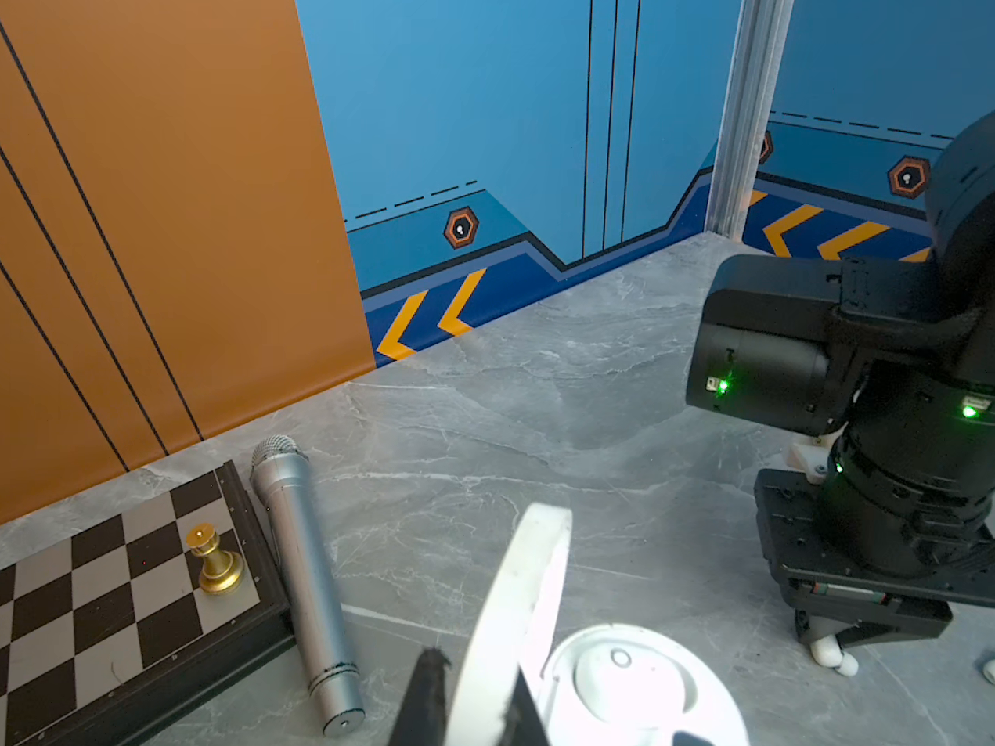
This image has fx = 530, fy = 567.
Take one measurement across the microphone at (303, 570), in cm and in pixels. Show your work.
Actual size ≈ 22.1 cm
Opposite edges: (271, 437), (343, 734)
Size in the image = √((343 − 271)² + (734 − 437)²) = 306 px
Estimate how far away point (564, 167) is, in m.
0.65
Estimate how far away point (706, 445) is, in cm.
46.5
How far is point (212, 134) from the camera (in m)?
0.45
